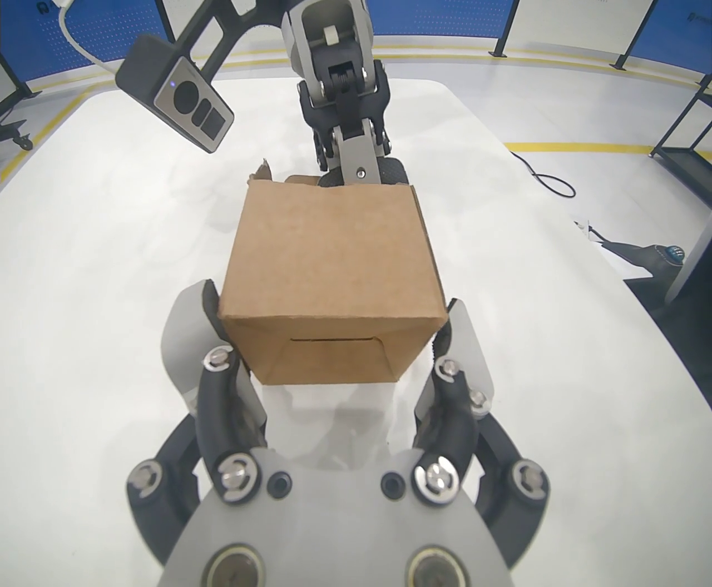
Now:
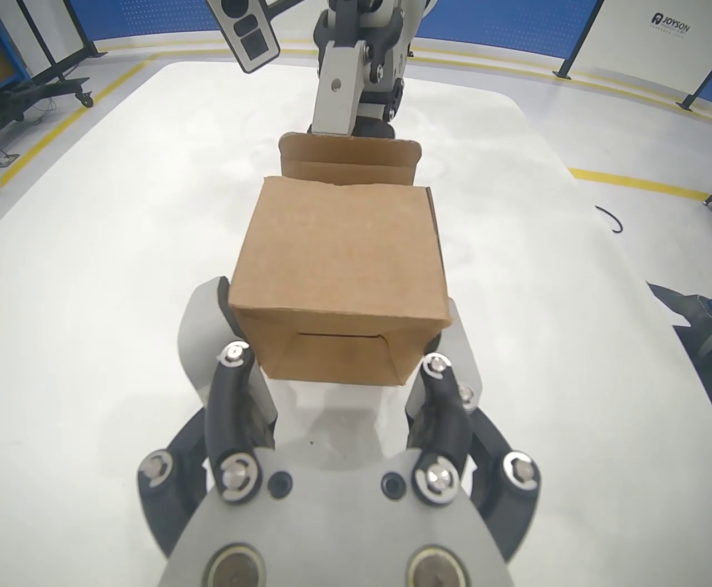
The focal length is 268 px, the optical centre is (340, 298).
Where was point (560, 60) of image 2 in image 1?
[494, 40]
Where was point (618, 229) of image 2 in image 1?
[571, 193]
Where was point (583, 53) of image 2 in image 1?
[515, 30]
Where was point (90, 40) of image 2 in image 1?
[22, 81]
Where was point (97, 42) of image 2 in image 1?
[30, 82]
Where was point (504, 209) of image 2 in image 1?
[446, 194]
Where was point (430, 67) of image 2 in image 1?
hidden
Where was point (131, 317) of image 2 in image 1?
[66, 370]
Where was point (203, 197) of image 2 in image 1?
[133, 228]
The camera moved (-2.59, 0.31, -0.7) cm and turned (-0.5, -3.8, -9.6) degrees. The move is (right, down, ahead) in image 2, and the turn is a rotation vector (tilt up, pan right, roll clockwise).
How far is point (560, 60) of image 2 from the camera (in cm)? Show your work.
Match in image 1: (494, 40)
Lens distortion: too large to triangulate
Estimated depth ≈ 219.5 cm
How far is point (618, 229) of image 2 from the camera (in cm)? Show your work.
Match in image 1: (571, 193)
Lens distortion: too large to triangulate
Estimated depth ≈ 115.3 cm
